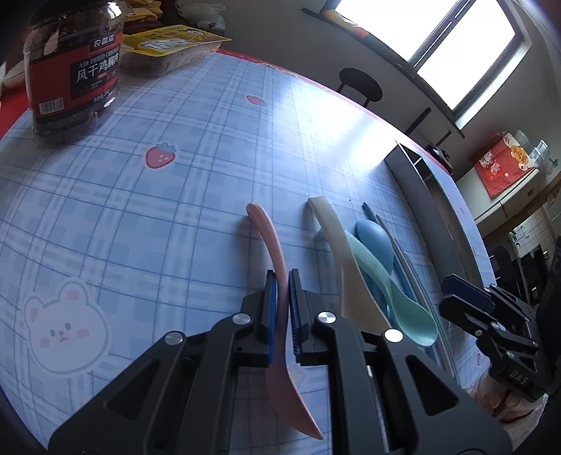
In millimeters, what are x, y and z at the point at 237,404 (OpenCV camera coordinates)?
(-23, 95, 83)

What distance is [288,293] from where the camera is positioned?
0.111m

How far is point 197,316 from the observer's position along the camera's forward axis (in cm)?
10.2

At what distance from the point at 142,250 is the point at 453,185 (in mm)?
825

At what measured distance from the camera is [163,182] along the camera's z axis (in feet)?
0.438

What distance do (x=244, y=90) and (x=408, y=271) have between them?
0.301m

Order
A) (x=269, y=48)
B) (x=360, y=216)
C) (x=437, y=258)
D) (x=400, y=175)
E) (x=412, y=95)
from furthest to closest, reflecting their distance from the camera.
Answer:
1. (x=412, y=95)
2. (x=269, y=48)
3. (x=400, y=175)
4. (x=437, y=258)
5. (x=360, y=216)

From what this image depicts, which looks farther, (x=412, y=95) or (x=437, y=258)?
(x=412, y=95)

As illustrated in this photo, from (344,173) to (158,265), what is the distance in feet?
0.682

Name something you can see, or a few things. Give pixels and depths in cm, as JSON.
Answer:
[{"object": "pink spoon", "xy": [270, 241], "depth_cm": 12.8}]

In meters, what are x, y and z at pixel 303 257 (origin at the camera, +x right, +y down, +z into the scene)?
(0.016, 0.023, 0.151)

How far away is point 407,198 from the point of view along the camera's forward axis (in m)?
0.279

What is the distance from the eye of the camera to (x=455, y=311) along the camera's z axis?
0.105 metres

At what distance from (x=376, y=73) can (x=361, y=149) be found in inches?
42.69

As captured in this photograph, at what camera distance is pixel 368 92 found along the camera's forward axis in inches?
34.55

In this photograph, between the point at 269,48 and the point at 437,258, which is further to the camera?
the point at 269,48

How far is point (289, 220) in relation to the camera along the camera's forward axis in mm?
164

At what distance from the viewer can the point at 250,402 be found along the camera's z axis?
8.6 centimetres
